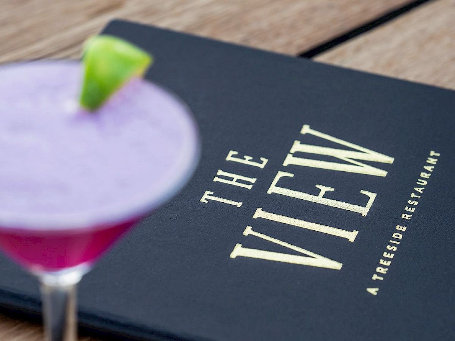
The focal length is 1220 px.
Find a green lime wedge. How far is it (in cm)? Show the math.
Position in the image: (109, 68)
Edges: (79, 102), (131, 43)
Size in pixels = sqrt((131 - 79)^2 + (102 - 43)^2) = 79 px
Actual size: about 3.3 cm
Depth = focal length * actual size / size in pixels = 1220 * 3.3 / 79 = 51.0 cm
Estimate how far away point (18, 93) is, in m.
0.530
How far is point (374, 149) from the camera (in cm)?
73.8
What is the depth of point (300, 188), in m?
0.692
